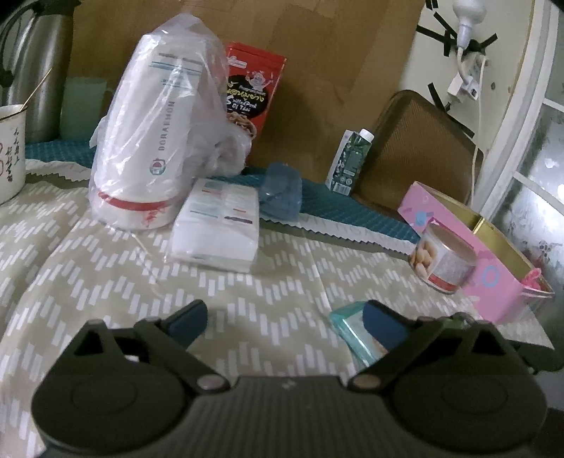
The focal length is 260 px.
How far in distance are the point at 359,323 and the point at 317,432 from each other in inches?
5.45

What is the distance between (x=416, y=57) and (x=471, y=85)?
0.15m

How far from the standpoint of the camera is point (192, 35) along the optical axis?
135 millimetres

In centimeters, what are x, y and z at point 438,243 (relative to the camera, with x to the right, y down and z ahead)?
(17.1, 0.3, 26.9)

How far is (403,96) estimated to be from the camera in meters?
0.45

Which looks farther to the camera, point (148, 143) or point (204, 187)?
point (204, 187)

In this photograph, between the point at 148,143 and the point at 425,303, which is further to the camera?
the point at 425,303

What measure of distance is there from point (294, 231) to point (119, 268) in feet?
0.57

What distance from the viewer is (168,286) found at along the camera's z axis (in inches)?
6.22

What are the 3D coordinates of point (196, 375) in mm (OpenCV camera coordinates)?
(-24, 36, 61)

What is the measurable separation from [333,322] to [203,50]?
216mm

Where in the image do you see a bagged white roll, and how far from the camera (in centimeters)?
(155,141), 16.2 centimeters

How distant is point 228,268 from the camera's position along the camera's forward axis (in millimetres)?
185

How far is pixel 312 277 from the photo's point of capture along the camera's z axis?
0.22 meters

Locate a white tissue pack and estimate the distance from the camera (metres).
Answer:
(217, 225), 0.170 metres

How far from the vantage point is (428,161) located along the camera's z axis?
1.750ft

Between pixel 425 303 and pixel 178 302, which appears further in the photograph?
pixel 425 303

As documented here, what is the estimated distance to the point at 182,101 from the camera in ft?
0.52

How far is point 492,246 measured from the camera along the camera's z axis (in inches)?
20.24
